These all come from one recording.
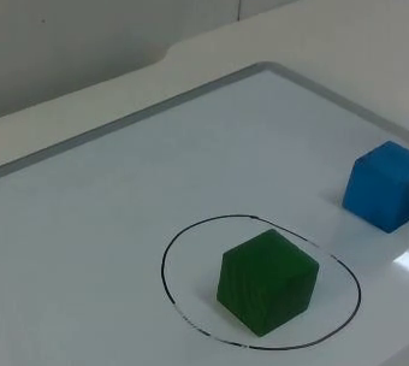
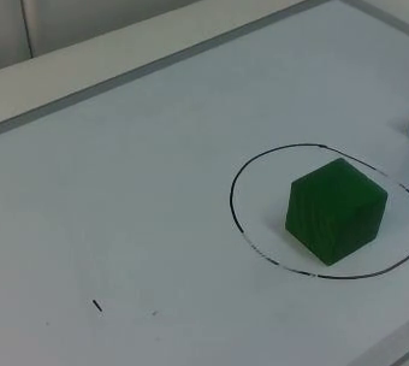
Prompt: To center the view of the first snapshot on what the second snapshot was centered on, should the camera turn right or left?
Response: left

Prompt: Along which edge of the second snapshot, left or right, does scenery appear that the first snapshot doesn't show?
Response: left

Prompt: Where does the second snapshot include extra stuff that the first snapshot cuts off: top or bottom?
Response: bottom

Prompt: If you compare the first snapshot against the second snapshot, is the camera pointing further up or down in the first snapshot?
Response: up

